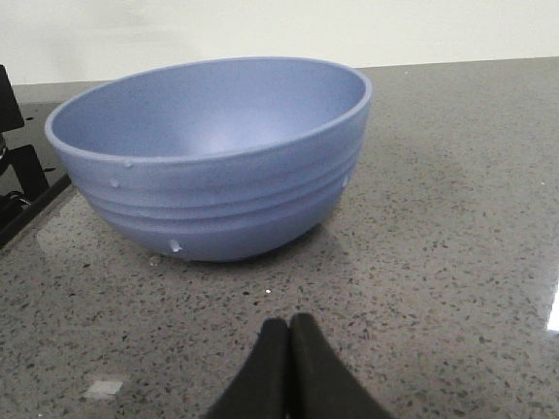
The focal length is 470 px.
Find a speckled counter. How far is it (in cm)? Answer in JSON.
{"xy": [443, 243], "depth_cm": 23.7}
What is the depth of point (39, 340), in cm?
19.9
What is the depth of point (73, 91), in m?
0.534
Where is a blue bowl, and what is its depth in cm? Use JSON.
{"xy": [211, 156], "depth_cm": 16.7}
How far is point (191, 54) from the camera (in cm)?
54.7
